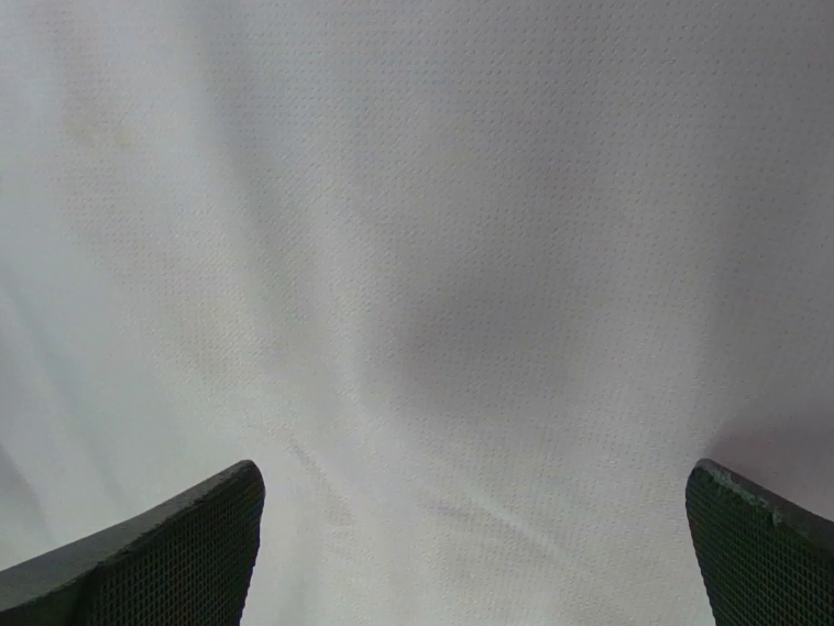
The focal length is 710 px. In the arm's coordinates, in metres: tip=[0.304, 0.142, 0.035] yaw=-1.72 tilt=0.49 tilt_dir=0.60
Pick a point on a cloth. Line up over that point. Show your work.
Cloth: pixel (463, 251)
Where the gripper would land: (512, 412)
Error right in the picture ≈ -0.011 m
Error up in the picture ≈ 0.039 m
Picture right, in the arm's axes = (cos(yaw), sin(yaw)) = (cos(-1.72), sin(-1.72)) = (-0.149, -0.989)
Picture up, in the arm's axes = (-sin(yaw), cos(yaw)) = (0.989, -0.149)
Move = error right × picture right + error up × picture up = -0.011 × (-0.149, -0.989) + 0.039 × (0.989, -0.149) = (0.040, 0.005) m
Target = tip + move = (0.304, 0.142) + (0.040, 0.005) = (0.344, 0.147) m
Distance to move = √(0.040² + 0.005²) = 0.040 m
Lined up already (within 0.02 m)? 0.040 ≥ 0.02, so no
